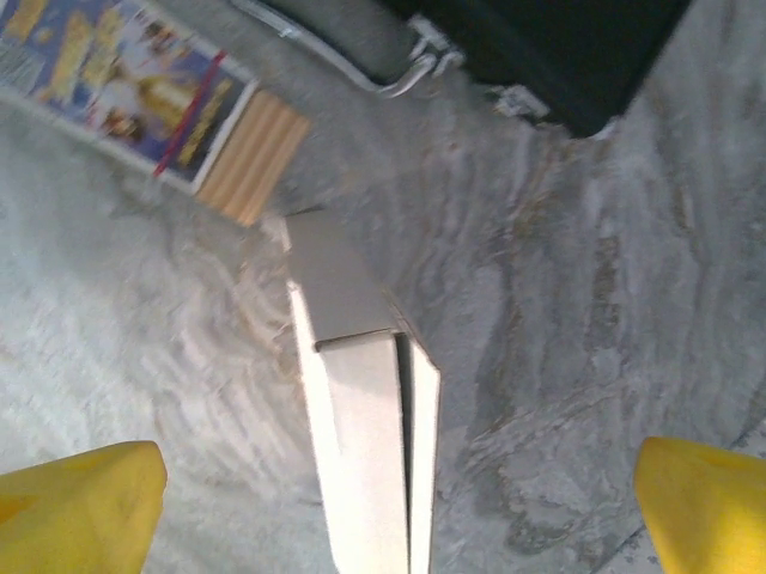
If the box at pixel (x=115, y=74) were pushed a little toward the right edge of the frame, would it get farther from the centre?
No.
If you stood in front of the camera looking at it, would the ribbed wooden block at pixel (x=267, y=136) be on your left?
No.
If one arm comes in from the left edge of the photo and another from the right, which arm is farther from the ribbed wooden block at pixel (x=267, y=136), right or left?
Right.
